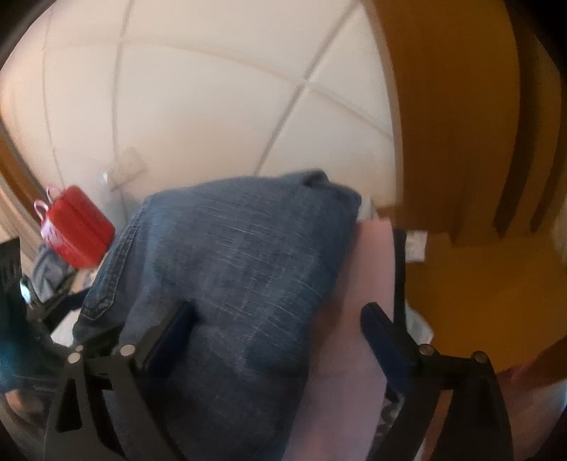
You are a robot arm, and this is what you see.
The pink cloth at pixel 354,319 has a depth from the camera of 114 millimetres.
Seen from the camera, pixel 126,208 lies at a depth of 657 millimetres.
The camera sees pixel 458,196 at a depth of 297 millimetres.
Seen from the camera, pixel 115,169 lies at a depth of 521 millimetres.
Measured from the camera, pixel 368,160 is 402 millimetres away.
